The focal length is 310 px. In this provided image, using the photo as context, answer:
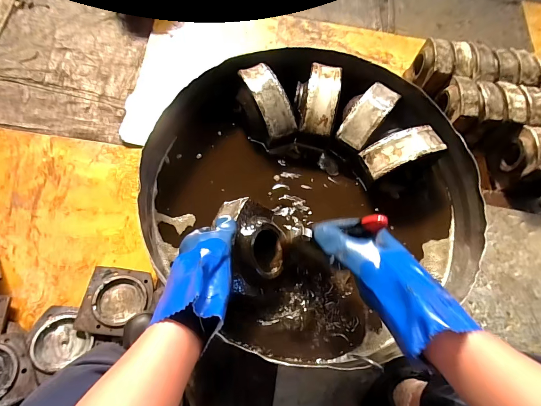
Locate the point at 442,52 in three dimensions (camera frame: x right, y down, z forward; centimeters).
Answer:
(56.6, -49.3, 101.7)

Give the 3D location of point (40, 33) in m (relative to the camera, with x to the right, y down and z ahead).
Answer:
(-0.855, -0.630, 1.180)

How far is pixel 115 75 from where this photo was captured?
1123mm

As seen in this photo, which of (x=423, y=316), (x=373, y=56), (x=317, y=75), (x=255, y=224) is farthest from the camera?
(x=373, y=56)

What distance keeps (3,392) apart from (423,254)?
0.89m

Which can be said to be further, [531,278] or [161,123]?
[531,278]

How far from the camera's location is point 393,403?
26.23 inches

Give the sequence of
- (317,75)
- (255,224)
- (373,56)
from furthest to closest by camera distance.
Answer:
(373,56)
(317,75)
(255,224)

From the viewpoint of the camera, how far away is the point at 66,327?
756 mm

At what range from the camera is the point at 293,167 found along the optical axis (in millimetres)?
617

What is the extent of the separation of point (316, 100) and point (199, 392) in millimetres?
708

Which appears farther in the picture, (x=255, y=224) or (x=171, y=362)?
(x=255, y=224)

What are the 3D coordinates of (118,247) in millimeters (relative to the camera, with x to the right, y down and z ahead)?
(-423, 123, 883)

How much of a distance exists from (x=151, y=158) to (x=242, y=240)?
0.21 meters

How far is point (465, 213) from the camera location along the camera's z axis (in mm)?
572

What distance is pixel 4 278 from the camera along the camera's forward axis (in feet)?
2.77

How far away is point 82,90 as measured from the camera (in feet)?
3.59

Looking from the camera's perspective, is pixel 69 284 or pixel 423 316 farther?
pixel 69 284

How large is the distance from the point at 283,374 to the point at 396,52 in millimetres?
1227

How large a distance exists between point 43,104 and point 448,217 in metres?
1.25

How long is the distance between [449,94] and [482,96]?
0.301ft

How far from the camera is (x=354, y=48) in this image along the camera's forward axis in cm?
124.8

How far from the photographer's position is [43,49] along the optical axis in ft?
3.78
